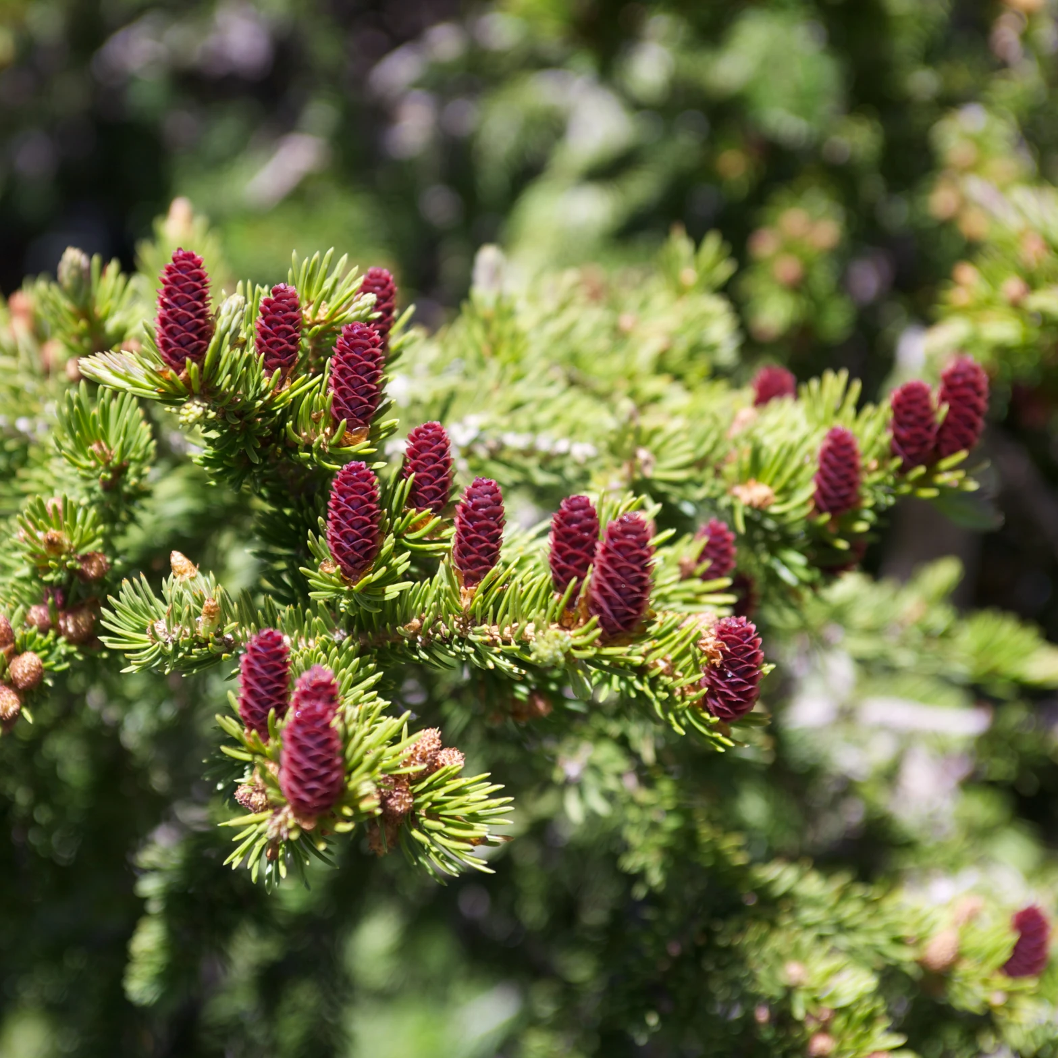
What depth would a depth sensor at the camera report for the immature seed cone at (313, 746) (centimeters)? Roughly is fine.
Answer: 23
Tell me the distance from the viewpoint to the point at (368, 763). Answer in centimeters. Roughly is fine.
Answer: 24
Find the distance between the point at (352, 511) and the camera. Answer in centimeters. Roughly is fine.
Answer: 25
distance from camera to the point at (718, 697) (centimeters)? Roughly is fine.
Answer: 26
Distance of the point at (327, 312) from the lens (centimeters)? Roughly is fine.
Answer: 29
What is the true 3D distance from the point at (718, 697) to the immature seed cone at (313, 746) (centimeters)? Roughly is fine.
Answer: 9
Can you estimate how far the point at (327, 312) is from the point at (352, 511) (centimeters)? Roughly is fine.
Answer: 6
